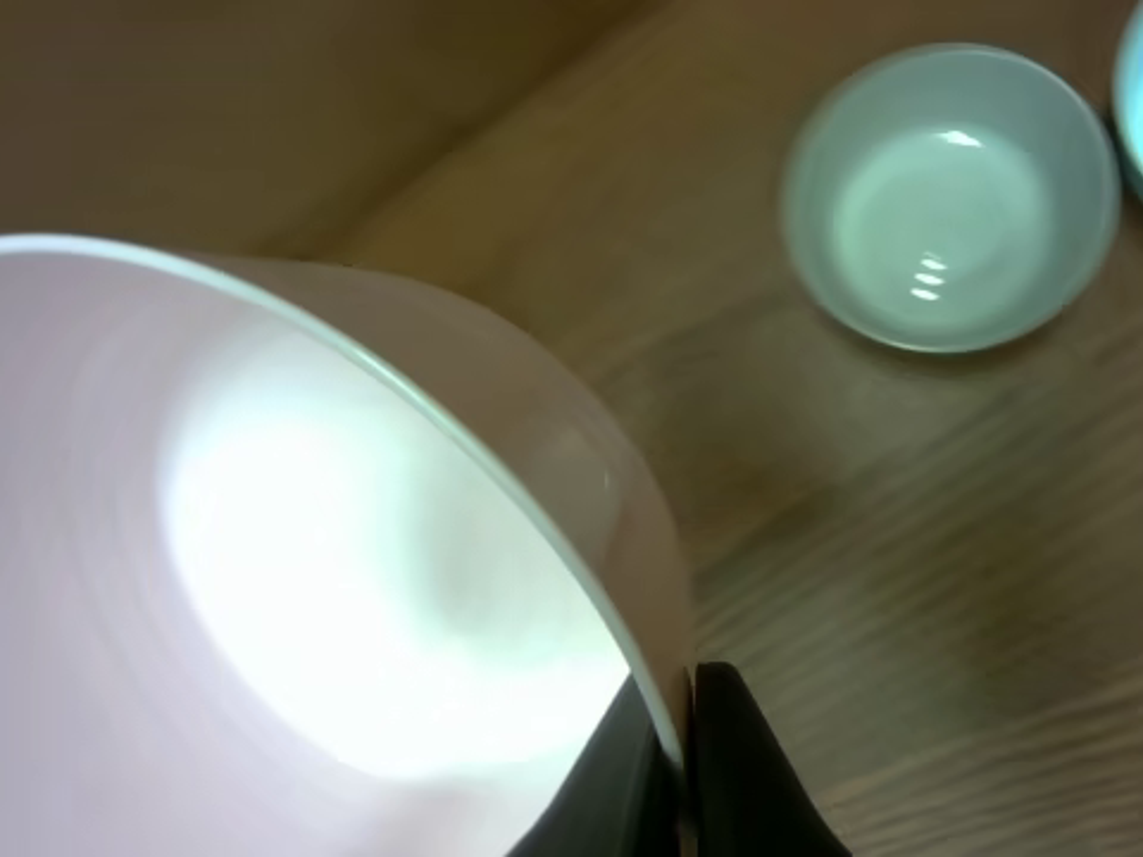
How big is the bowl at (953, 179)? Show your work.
Actual size ≈ 13.2 cm
Edges: (784, 198), (1117, 198)
Size in the image = 1117 - 784 = 333 px
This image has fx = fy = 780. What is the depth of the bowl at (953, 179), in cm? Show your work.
Depth = focal length · actual size / size in the image = 780 · 13.2 / 333 = 30.9 cm
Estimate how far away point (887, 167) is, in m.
0.347
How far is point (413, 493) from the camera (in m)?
0.154
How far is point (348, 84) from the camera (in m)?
0.346
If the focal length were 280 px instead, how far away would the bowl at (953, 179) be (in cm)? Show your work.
Depth = focal length · actual size / size in the image = 280 · 13.2 / 333 = 11.1 cm
